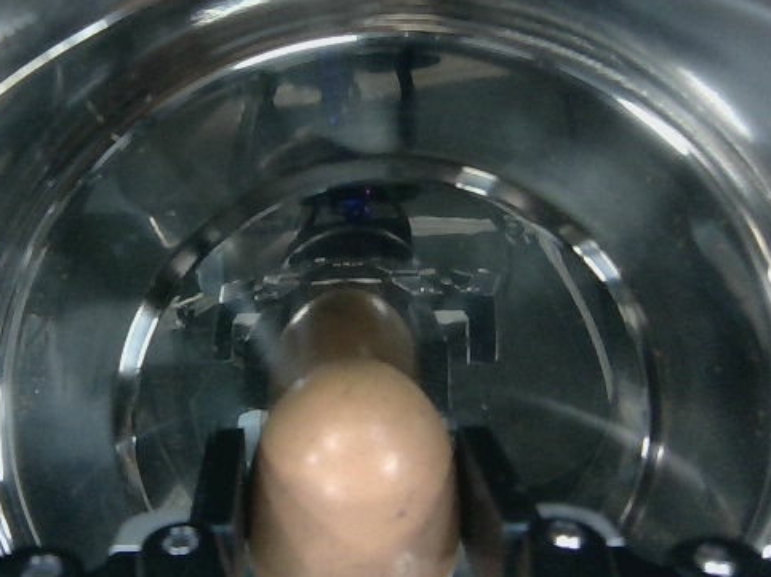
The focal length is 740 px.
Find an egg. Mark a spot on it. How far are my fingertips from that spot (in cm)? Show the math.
Where the fingertips would meet: pixel (349, 471), depth ≈ 16.0 cm
Egg: pixel (354, 505), depth ≈ 12.3 cm
Ahead = object depth - fingertip depth = 12.3 - 16.0 = -3.7 cm
Right of the fingertips ≈ -0.2 cm
Down from the fingertips ≈ -0.8 cm
Total distance = sqrt(ahead^2 + right^2 + down^2) = sqrt((-3.7)^2 + (-0.2)^2 + (-0.8)^2) = 3.8 cm
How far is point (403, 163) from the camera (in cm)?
17.7
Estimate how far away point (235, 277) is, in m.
0.182
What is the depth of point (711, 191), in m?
0.151
